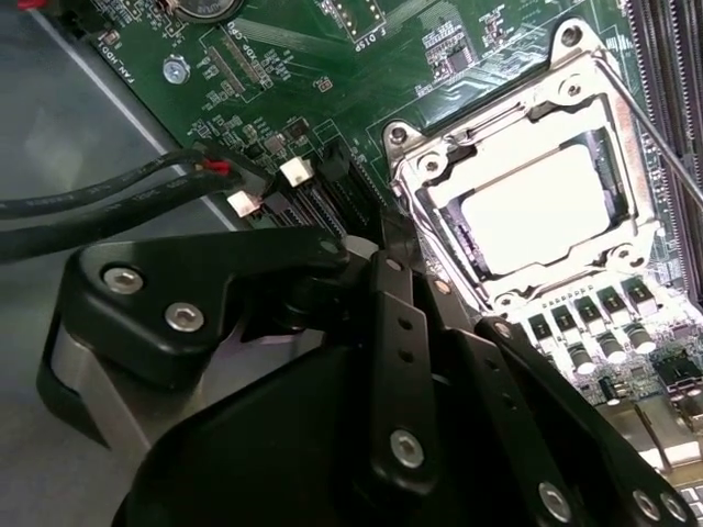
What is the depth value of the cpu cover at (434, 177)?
14.2 cm
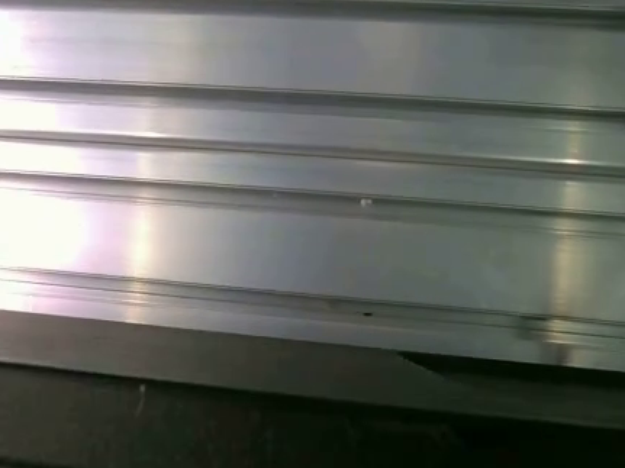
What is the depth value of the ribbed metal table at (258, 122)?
23.0 cm
